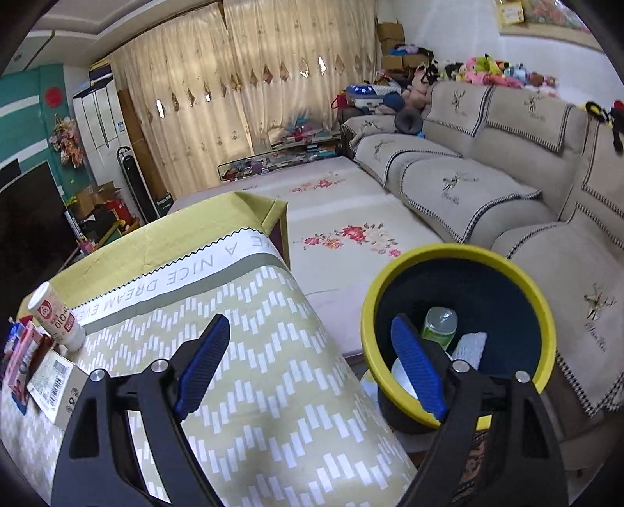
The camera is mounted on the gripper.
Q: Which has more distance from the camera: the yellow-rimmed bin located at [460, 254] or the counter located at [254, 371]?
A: The yellow-rimmed bin
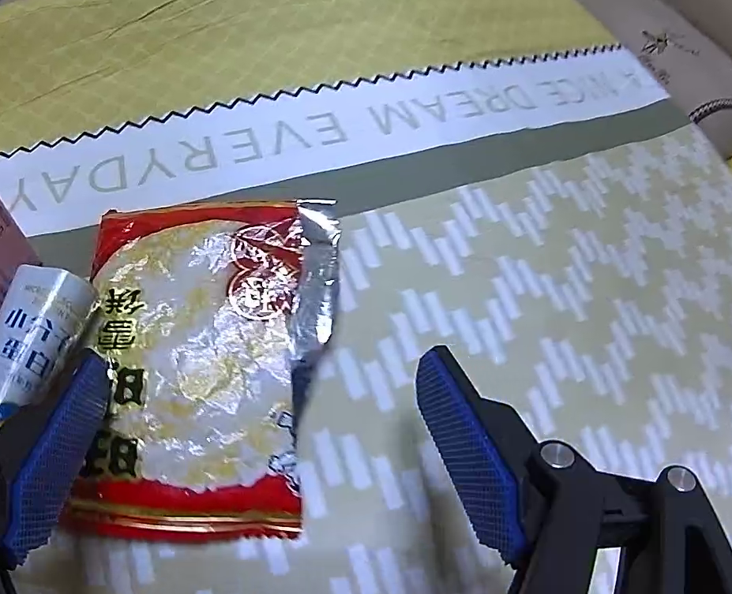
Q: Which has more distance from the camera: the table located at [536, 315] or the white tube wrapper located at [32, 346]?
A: The table
